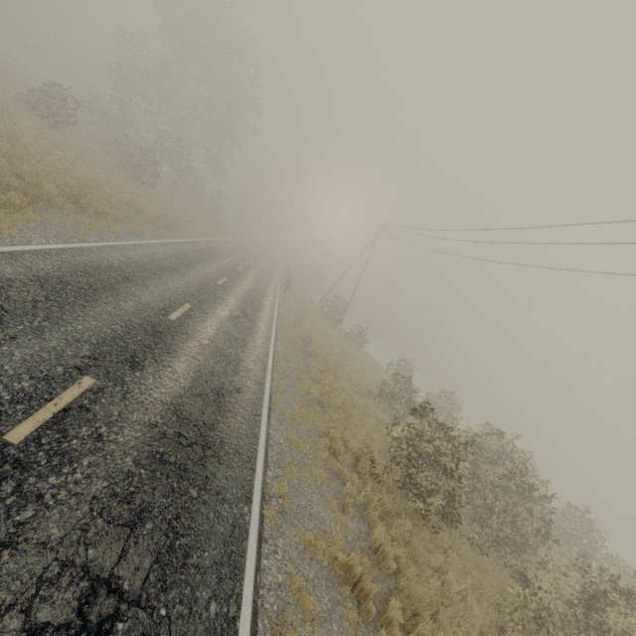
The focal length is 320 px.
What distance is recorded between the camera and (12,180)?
1035 centimetres

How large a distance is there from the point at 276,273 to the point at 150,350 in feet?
102

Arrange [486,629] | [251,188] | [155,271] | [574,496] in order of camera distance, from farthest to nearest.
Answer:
[251,188] → [574,496] → [155,271] → [486,629]

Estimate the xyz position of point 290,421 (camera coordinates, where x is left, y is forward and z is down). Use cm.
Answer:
(83, 970, 317)

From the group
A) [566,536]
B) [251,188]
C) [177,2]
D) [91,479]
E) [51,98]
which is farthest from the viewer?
[251,188]

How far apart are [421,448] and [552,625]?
4453mm

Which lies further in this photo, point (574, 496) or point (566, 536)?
point (574, 496)

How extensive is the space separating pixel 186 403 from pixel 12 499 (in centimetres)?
334

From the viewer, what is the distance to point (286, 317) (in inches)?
848

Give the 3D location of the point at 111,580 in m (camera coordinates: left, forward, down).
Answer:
(2.24, 3.45, 2.85)

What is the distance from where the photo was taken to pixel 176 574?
394 cm

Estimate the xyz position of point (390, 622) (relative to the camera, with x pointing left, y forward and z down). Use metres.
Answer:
(-1.27, 5.61, 5.37)

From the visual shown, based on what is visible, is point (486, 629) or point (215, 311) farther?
point (215, 311)

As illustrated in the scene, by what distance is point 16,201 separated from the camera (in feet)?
30.7

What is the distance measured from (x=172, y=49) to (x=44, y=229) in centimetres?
3273

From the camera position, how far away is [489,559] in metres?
10.4

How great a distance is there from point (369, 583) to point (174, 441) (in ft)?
14.1

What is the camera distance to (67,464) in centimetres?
412

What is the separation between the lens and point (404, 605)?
20.4 feet

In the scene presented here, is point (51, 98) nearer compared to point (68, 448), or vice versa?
point (68, 448)

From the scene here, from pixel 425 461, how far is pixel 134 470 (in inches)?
343

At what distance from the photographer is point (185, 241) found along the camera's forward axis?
2011 cm

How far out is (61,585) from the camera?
314cm
